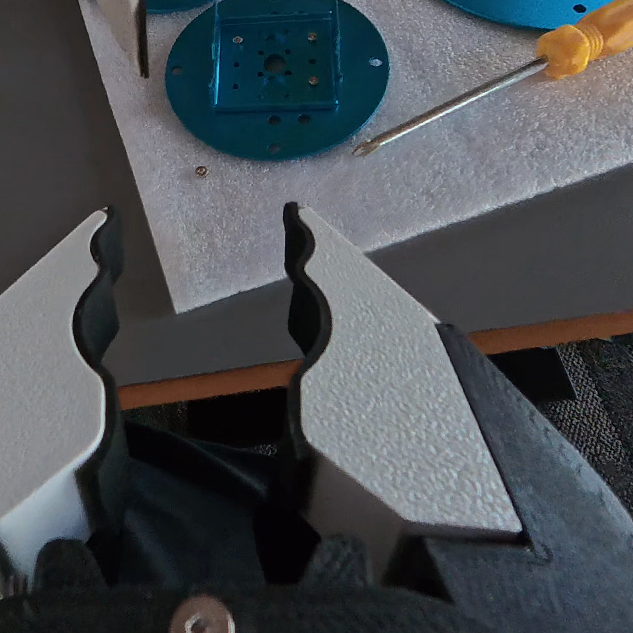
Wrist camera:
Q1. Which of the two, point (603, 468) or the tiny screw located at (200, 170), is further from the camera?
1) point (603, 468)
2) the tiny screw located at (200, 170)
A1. 1

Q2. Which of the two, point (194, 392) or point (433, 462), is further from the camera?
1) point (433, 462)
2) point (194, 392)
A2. 2

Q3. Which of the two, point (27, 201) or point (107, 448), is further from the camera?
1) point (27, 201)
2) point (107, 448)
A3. 1

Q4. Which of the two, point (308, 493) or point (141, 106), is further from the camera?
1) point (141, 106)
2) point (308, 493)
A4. 1

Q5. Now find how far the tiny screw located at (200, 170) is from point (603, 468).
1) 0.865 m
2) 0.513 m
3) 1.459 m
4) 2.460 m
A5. 1

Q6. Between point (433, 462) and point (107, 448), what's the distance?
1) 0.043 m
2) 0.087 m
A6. 1

